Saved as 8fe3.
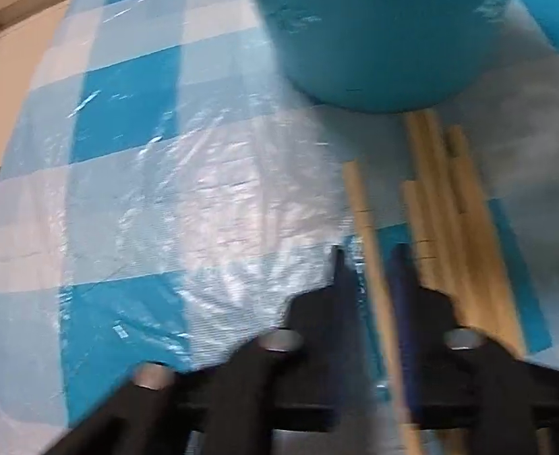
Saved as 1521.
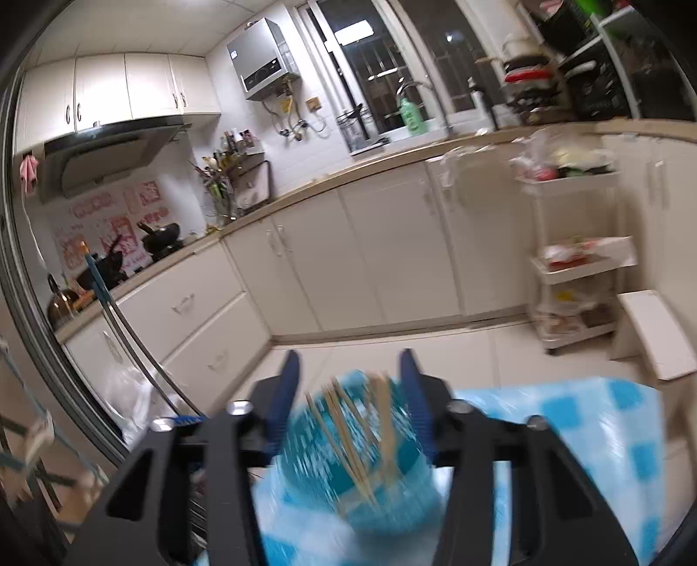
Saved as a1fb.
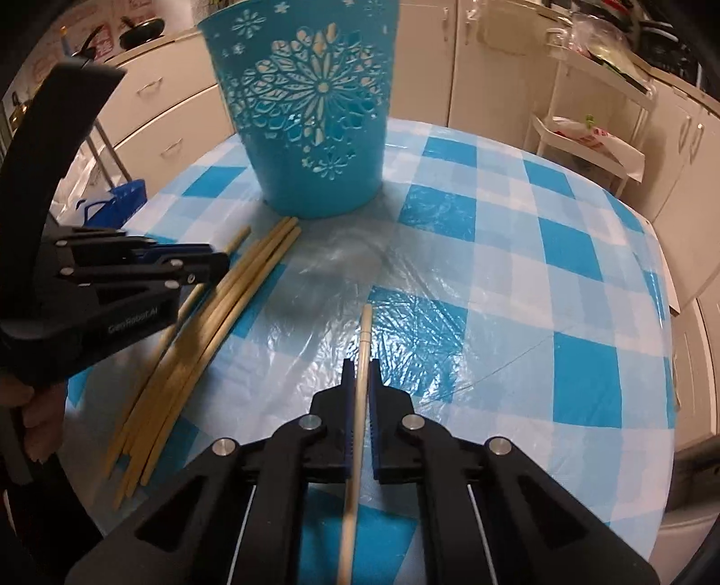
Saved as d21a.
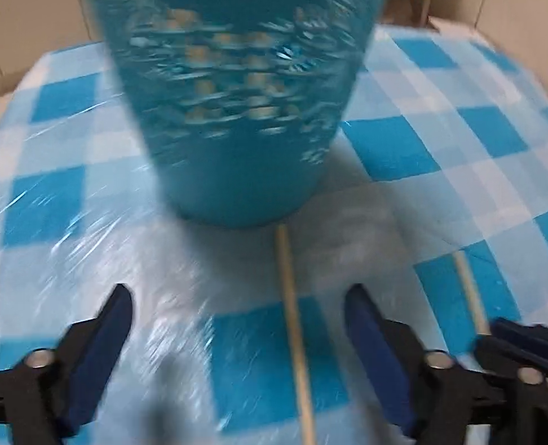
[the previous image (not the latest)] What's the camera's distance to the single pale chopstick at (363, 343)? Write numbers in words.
fourteen centimetres
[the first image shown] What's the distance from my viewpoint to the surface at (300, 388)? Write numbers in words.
eight centimetres
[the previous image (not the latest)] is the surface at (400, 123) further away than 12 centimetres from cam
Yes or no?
yes
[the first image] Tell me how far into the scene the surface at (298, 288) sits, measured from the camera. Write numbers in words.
thirteen centimetres
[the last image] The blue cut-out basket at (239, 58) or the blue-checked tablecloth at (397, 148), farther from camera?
the blue-checked tablecloth
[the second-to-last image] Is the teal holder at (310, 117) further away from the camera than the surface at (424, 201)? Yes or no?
no
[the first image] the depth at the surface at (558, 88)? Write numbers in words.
fourteen centimetres
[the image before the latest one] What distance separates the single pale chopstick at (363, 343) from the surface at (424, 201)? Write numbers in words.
thirteen centimetres
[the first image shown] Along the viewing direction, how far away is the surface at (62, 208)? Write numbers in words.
sixteen centimetres
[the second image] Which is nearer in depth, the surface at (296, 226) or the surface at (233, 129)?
the surface at (296, 226)
